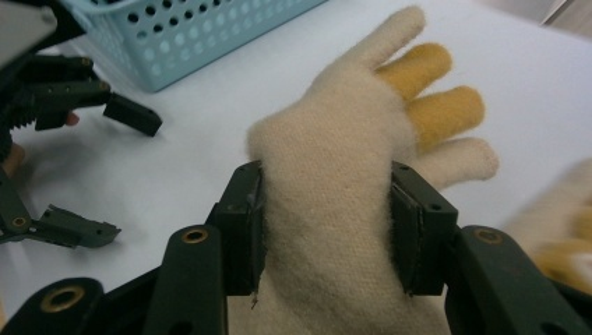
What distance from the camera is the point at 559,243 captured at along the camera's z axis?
15.5 cm

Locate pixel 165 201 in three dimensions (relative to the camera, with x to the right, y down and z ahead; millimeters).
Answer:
(-93, 25, 217)

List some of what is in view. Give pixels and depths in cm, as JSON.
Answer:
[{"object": "cream knitted glove", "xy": [334, 168], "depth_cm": 8.9}, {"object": "light blue perforated basket", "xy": [208, 35], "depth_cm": 29.1}]

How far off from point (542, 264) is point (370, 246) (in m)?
0.124

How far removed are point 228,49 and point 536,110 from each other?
290 mm

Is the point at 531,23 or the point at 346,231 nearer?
the point at 346,231

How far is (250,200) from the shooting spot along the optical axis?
0.077 metres

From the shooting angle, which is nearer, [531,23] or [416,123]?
[416,123]

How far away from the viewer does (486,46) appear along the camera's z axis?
0.310 meters

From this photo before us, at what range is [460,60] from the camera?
29.8 cm

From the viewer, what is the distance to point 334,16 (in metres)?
0.358

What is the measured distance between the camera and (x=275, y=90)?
28.3 centimetres

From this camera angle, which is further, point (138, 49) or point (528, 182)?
point (138, 49)

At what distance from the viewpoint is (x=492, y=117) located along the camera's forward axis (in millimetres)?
250

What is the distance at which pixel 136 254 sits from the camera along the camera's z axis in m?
0.194

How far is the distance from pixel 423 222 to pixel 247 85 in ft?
0.811

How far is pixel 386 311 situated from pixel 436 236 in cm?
2.3

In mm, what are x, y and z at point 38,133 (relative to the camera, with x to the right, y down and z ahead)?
(-225, -30, 264)
